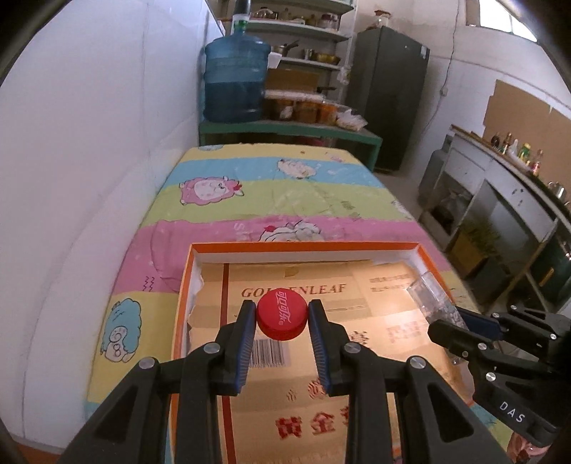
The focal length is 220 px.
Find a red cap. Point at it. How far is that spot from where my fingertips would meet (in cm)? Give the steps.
Where the fingertips would meet: at (282, 306), depth ≈ 13.1 cm
Red cap: at (282, 309), depth ≈ 11.8 cm
Forward = object depth - fingertip depth = 11.8 - 13.1 = -1.3 cm
Right of the fingertips ≈ 0.0 cm
Down from the fingertips ≈ -0.1 cm
Straight-line distance = √(forward² + right² + down²) = √((-1.3)² + 0.0² + (-0.1)²) = 1.3 cm
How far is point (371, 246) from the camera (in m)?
0.262
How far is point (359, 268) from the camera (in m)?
0.263
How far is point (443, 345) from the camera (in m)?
0.114
